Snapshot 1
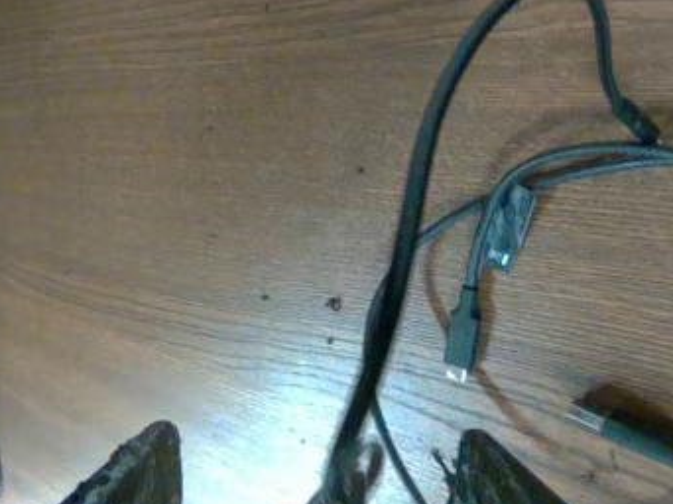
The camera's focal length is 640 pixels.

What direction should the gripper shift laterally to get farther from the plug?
Left
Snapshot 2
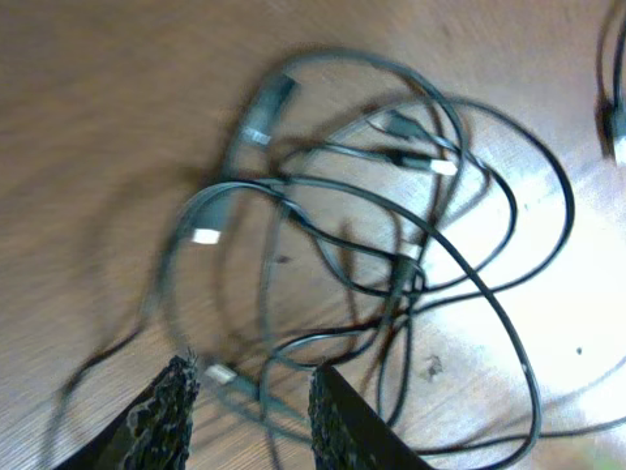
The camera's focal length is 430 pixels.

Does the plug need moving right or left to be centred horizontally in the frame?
Left
